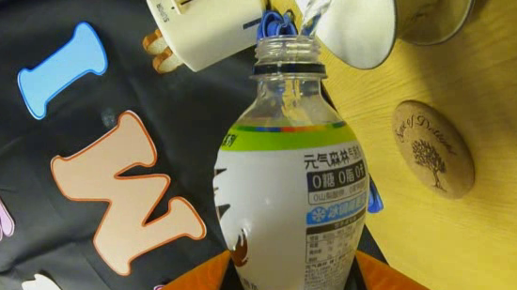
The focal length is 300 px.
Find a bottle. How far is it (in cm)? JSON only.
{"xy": [290, 171], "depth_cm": 9.1}
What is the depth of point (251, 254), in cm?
9.7
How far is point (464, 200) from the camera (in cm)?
21.1
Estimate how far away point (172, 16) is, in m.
0.36
